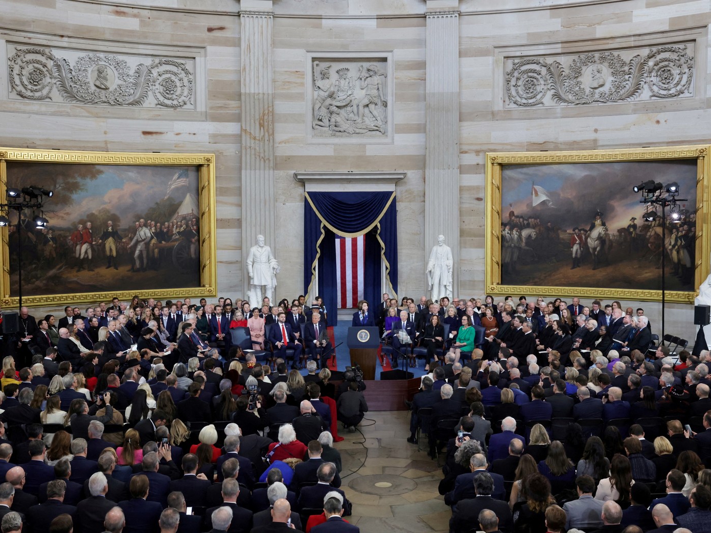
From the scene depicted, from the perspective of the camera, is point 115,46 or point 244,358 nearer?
point 244,358

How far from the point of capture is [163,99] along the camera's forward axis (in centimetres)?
2116

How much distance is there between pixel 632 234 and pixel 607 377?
33.8 ft

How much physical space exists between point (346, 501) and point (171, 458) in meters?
2.23

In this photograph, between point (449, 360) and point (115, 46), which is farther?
point (115, 46)

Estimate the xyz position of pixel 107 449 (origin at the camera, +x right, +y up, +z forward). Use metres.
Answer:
(-2.72, -2.01, 7.87)

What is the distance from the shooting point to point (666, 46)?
20.3m

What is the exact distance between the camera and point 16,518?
20.6 feet

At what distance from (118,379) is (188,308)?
25.0 ft

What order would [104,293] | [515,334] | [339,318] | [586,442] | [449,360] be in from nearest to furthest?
[586,442] < [449,360] < [515,334] < [104,293] < [339,318]

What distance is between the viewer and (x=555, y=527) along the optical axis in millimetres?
6478

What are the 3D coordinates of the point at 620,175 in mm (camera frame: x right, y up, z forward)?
(7541, 2592, 20748)

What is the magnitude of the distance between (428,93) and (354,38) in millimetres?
2875

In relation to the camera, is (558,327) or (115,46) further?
(115,46)

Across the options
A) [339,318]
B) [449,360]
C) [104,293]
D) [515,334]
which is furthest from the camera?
[339,318]

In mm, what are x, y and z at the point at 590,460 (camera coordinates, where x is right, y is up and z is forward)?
(2662, -2194, 8242)

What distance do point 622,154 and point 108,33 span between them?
14.9 metres

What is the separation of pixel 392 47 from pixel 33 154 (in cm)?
1089

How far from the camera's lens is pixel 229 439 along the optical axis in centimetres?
844

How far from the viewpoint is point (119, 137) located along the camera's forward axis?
20.6 meters

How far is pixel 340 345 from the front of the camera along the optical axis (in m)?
20.6

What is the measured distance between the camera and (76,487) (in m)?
7.54

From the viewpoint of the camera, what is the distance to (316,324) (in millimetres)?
17531
